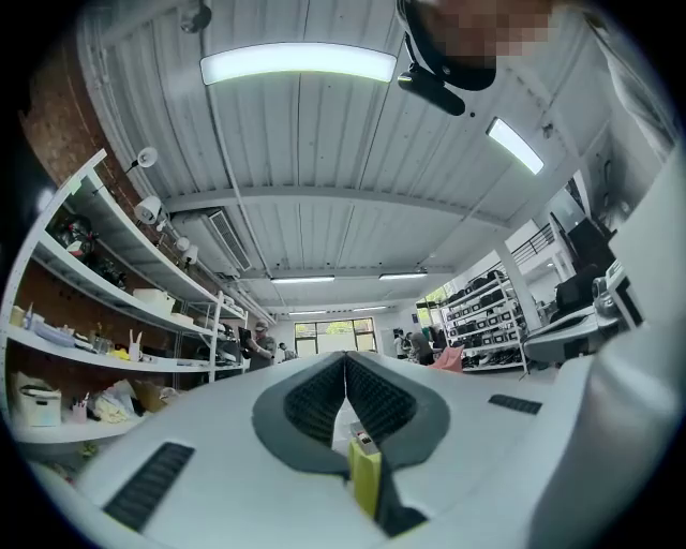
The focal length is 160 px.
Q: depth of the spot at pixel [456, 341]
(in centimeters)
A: Depth: 351.2 cm.
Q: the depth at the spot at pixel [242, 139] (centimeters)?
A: Roughly 112.2 cm.
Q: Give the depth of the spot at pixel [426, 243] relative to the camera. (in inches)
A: About 117.3 in from the camera.
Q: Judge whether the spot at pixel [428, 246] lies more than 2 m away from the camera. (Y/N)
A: Y
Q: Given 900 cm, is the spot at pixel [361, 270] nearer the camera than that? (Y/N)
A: Y
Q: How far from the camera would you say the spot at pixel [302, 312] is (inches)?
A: Maybe 204.9 in.
